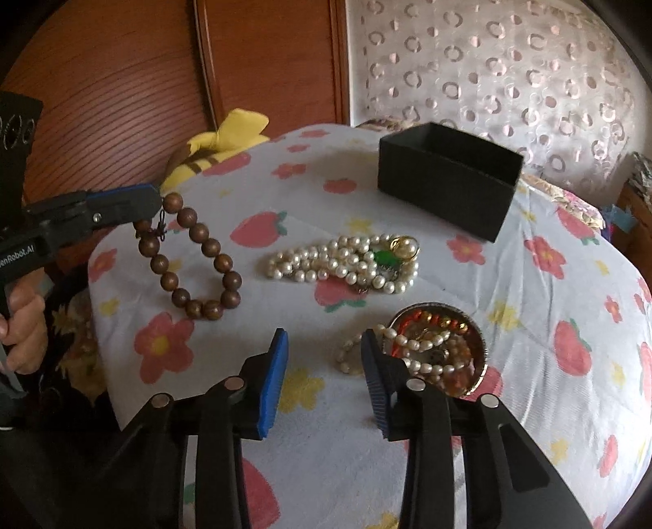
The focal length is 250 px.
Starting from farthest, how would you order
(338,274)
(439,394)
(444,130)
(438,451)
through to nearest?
(444,130), (338,274), (439,394), (438,451)

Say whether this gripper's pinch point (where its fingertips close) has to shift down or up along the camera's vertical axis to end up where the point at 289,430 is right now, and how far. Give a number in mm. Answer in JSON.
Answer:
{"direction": "down", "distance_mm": 40}

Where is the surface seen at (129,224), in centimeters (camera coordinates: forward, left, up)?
(24.7, 25.2, 6.5)

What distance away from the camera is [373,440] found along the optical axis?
99mm

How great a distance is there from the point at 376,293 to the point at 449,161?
120mm

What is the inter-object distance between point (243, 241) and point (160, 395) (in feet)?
0.507

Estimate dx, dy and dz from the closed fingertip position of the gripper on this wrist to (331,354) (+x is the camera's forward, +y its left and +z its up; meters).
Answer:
(0.003, -0.003, -0.007)

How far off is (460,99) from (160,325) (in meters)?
2.101

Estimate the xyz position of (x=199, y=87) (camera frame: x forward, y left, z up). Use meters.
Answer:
(0.569, 0.408, 0.611)

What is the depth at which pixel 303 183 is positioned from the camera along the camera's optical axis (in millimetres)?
259

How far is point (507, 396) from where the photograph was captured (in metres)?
0.102

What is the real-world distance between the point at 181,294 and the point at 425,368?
0.152 m

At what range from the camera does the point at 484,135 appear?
4.565 ft

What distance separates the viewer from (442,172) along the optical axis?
17.6 centimetres

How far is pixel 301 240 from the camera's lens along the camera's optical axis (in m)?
0.196

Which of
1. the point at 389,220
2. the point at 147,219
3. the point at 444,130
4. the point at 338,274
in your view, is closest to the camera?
the point at 147,219

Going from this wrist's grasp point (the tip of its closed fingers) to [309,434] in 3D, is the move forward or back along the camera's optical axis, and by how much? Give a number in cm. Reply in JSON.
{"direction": "back", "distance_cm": 2.6}

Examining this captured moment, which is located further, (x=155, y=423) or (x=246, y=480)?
(x=246, y=480)

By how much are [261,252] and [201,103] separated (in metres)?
0.781

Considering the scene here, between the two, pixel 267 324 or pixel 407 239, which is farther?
pixel 407 239

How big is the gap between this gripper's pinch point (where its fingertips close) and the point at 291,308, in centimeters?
3.6

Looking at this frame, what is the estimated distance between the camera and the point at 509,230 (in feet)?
0.635

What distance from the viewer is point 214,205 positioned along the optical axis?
24.6cm

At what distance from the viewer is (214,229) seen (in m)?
0.217

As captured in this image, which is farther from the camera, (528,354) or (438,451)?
(528,354)

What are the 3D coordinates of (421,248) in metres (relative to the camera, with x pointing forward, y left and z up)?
(0.183, -0.074, 0.021)

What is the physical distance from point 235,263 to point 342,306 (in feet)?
0.294
